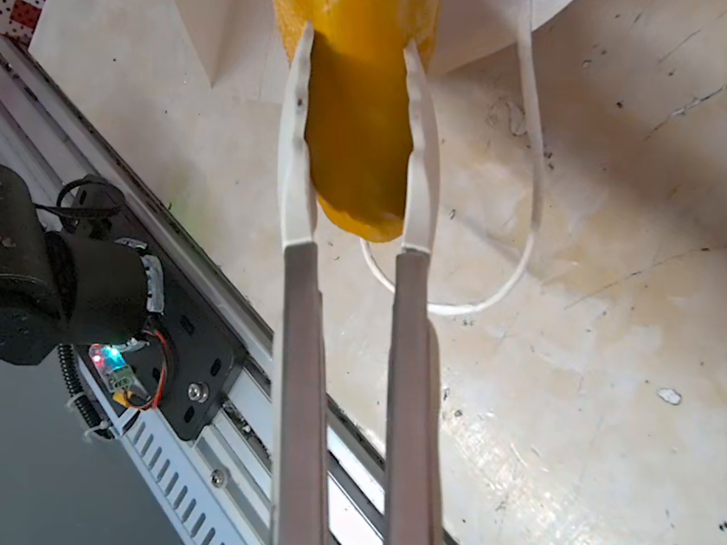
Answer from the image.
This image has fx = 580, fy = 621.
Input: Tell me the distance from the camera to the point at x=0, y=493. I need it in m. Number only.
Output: 0.468
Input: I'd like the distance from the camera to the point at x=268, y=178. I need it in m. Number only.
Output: 0.345
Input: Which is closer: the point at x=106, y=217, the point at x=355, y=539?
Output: point at x=355, y=539
